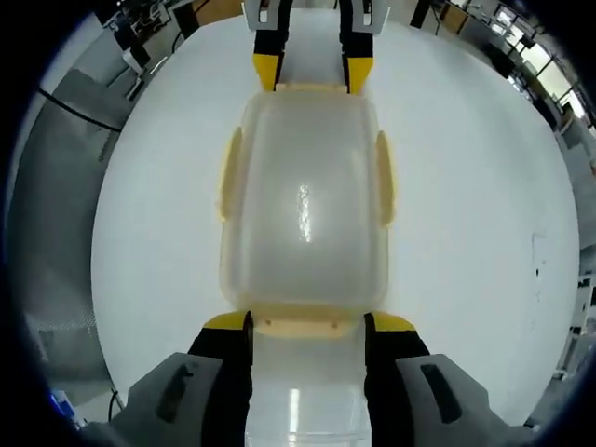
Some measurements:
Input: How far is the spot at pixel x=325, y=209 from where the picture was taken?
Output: approximately 0.124 m
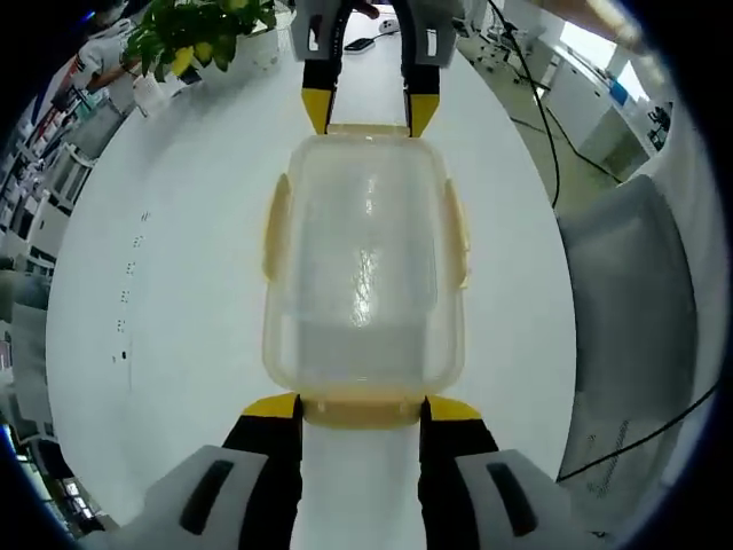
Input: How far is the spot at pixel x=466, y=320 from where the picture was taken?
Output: approximately 0.213 m
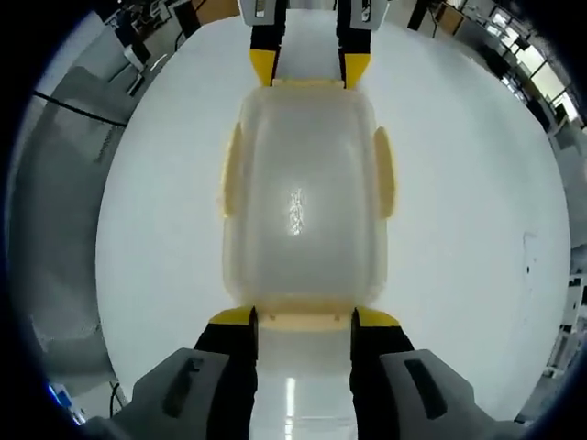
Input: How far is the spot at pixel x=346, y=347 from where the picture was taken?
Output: approximately 0.121 m
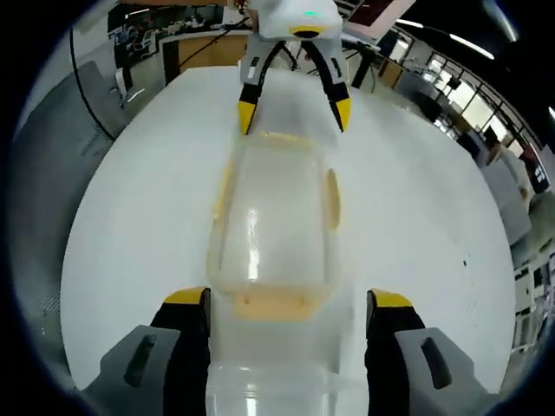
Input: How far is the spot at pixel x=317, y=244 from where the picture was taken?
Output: approximately 0.164 m
